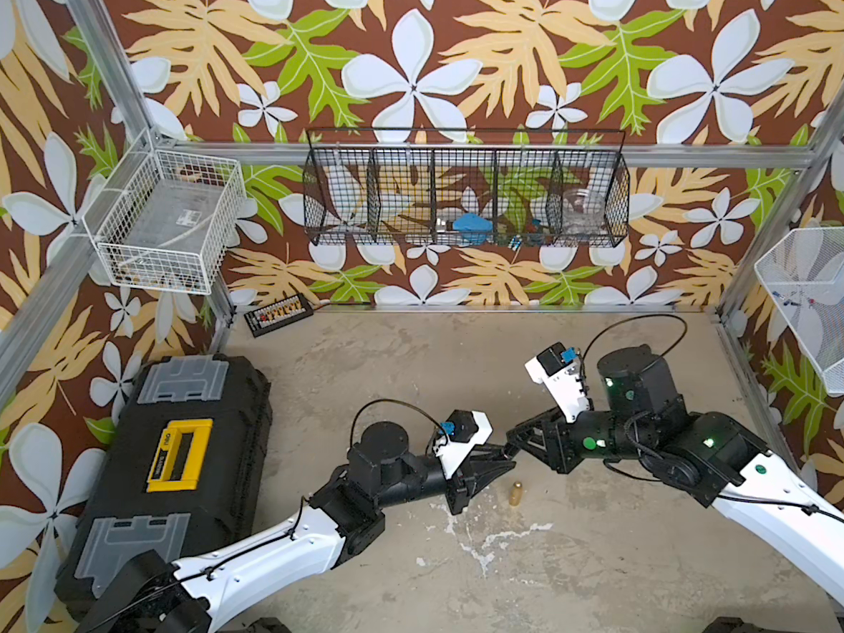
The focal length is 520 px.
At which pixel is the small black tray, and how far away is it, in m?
(273, 314), 1.192 m
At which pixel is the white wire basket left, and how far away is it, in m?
(167, 225), 0.869 m
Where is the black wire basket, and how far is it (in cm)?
(398, 187), 102.7 cm
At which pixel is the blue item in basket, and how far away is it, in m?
(474, 228), 0.956 m
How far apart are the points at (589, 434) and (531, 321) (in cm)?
63.6
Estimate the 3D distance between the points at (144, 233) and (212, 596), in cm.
64.2
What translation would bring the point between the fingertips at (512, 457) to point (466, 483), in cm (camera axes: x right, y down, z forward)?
-6.7, 2.0, -6.6
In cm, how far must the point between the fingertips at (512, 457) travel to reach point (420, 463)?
13.6
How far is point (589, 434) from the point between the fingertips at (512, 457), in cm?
15.1
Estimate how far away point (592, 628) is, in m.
0.810
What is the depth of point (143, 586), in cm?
43.6
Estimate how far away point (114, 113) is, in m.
0.868
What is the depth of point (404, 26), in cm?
79.6
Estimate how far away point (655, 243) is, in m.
1.134
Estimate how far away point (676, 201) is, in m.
1.049
